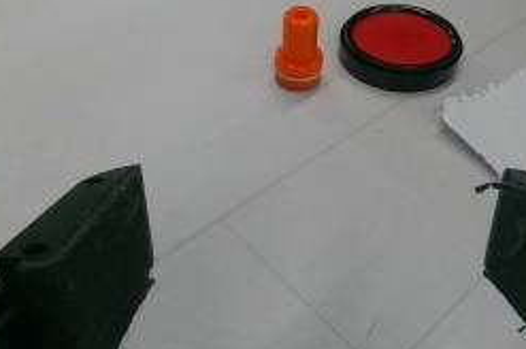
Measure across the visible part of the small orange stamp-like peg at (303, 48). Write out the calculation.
True size ≈ 2.1 cm
Edge pixels: (277, 48), (318, 48)
Size in the image = 318 - 277 = 41 px
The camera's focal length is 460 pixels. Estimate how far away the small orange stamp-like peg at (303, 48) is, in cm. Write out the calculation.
Depth = focal length * true size / size in the image = 460 * 2.1 / 41 = 23.6 cm
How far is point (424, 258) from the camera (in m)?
0.186
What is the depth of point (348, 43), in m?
0.253
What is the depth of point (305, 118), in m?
0.234
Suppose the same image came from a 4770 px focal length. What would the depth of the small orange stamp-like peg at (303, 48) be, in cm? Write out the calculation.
Depth = focal length * true size / size in the image = 4770 * 2.1 / 41 = 244.3 cm
